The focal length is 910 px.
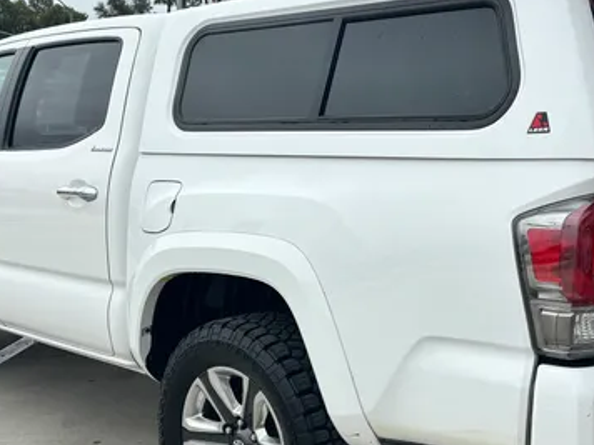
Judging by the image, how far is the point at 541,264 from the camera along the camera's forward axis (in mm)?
2253

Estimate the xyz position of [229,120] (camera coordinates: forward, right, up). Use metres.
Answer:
(3.18, -0.23, 0.35)

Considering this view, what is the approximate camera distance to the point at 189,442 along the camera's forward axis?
3.24 m

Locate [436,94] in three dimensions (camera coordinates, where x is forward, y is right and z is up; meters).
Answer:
(2.58, 0.40, 0.36)

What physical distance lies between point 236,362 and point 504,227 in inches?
43.1

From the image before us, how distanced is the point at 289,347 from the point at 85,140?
4.42 ft

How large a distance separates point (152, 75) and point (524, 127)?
168cm

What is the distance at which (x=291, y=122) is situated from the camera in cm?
295

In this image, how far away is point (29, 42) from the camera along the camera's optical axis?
4.30 meters

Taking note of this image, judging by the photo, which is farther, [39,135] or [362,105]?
[39,135]

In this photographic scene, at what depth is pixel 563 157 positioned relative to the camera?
2.25 m

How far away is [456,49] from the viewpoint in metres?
2.59

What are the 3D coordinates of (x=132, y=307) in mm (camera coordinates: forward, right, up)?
(3401, -607, -316)

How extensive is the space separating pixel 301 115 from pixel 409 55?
1.39ft

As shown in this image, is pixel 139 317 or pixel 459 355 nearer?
pixel 459 355

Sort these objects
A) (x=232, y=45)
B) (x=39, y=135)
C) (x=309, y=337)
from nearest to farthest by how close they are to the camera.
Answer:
(x=309, y=337), (x=232, y=45), (x=39, y=135)

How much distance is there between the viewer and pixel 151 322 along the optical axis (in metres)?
3.41

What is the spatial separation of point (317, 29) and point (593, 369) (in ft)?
4.64

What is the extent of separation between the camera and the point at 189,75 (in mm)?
3415

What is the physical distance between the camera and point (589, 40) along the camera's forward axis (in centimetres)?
236

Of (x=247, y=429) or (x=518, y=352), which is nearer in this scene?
(x=518, y=352)

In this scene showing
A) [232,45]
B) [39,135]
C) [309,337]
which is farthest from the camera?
[39,135]

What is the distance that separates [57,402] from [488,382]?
3.23 metres
